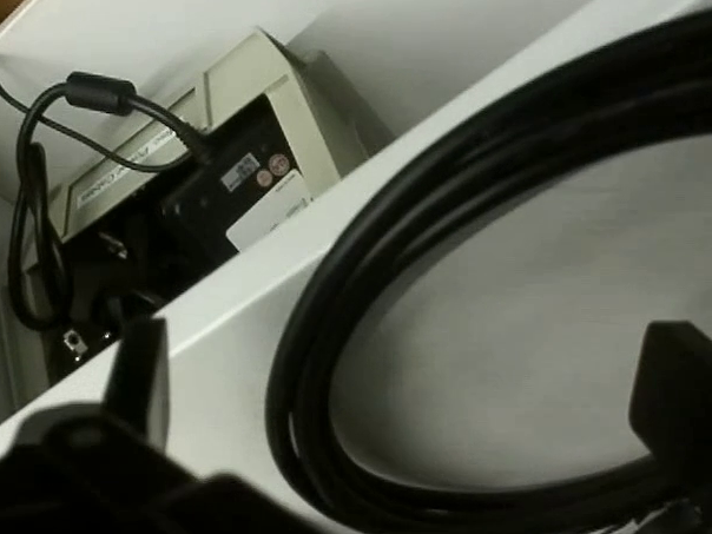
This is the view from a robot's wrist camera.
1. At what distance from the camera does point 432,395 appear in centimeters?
21.2 centimetres.
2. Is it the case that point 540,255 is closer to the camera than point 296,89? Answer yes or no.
Yes.
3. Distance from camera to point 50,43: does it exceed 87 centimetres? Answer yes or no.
No.
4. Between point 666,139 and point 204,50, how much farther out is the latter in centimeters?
31.6 centimetres.
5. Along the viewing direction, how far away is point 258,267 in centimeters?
18.3 centimetres.
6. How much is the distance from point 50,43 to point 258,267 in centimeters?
33.4 centimetres.
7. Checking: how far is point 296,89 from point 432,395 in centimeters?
22.5 centimetres.
